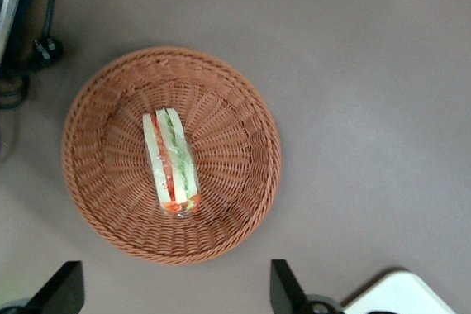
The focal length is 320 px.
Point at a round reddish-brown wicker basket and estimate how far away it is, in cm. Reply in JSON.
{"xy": [239, 203], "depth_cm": 46.3}
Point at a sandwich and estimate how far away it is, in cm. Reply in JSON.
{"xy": [170, 161], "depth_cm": 37.9}
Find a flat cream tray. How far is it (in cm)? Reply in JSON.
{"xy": [421, 298], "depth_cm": 48.0}
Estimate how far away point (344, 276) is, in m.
0.488
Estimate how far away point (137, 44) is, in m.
0.448
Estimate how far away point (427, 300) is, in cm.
48.0
